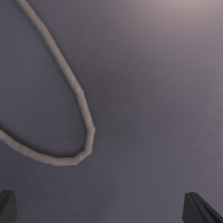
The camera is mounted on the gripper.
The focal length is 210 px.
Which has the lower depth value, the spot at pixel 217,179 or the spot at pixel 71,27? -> The spot at pixel 71,27.
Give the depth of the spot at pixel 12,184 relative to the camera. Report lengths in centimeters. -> About 16.9 cm.
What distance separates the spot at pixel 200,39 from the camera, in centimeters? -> About 14.5 cm.
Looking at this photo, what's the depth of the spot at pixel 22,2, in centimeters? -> About 12.8 cm.
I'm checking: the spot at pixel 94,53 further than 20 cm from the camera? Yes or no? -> No.
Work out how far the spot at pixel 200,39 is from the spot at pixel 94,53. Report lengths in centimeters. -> About 7.3 cm.
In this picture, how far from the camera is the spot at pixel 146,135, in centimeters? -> About 16.2 cm.
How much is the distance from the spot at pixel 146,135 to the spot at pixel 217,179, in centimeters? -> About 6.8 cm.
